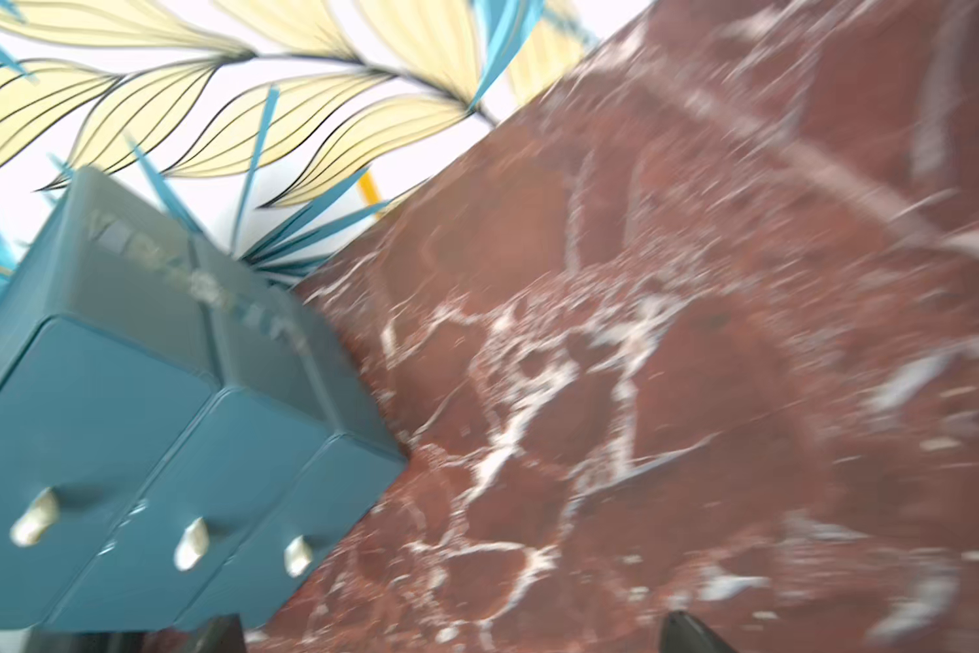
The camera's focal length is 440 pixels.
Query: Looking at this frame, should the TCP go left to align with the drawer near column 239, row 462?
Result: Yep.
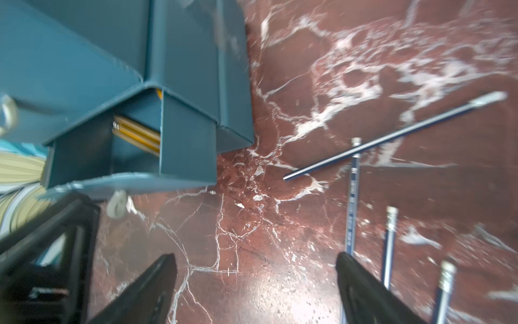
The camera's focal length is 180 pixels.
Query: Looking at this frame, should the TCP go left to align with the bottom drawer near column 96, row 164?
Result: Yep.
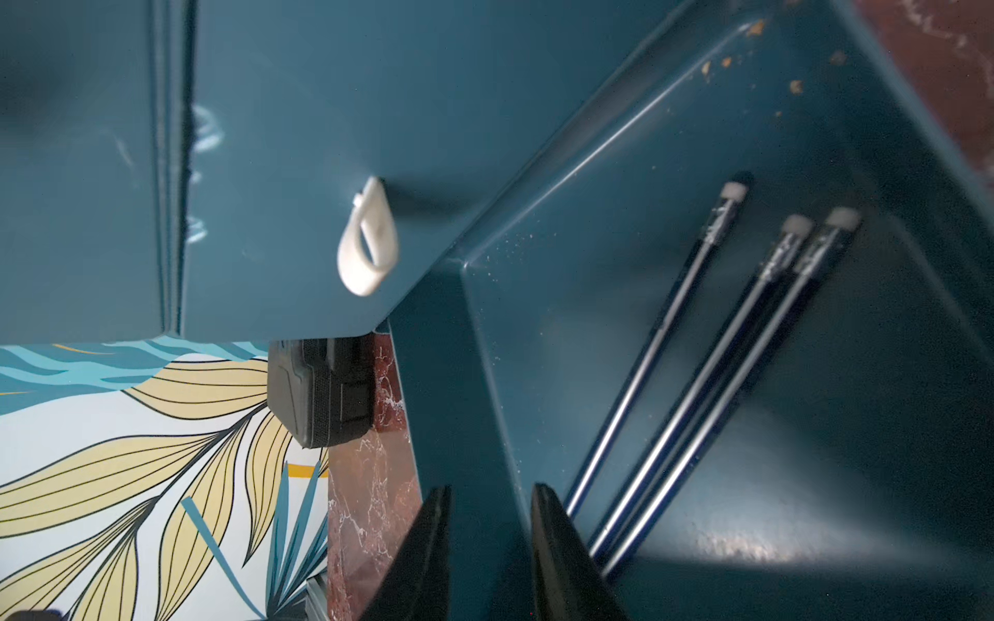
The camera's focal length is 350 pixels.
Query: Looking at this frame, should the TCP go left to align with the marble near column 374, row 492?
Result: Yep.
